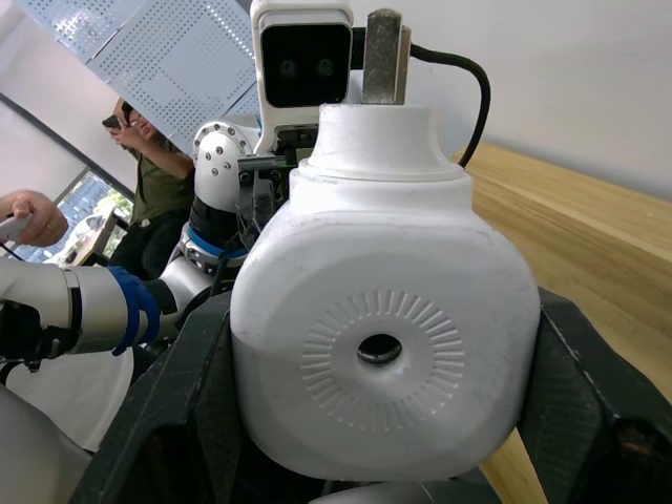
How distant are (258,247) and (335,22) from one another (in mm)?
146

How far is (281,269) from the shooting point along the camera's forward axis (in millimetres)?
69

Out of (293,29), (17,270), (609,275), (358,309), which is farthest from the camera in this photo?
(609,275)

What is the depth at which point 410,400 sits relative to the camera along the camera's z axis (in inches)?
3.04

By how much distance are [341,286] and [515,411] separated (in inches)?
1.67

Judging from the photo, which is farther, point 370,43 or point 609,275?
point 609,275

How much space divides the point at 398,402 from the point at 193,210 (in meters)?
0.29

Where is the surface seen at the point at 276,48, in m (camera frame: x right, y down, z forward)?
(-0.026, -0.090, 0.182)

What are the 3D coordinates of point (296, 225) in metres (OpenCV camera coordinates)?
(-0.006, -0.004, 0.070)

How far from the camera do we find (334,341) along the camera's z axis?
0.07 m

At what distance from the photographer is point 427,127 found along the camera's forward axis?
7.5 centimetres

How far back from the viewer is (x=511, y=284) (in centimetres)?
7.1

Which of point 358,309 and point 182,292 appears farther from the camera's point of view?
point 182,292

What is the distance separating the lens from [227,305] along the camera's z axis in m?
0.09

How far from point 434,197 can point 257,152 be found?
0.520ft

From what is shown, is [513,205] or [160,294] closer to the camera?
[160,294]

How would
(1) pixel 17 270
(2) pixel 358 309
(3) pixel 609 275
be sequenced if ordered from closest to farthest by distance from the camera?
1. (2) pixel 358 309
2. (1) pixel 17 270
3. (3) pixel 609 275

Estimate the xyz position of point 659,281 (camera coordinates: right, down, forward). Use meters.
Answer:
(0.292, 0.029, 0.360)

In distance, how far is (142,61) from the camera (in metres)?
1.17

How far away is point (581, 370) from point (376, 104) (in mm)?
58

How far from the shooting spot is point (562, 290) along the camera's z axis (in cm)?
41.2

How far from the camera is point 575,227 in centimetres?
44.7
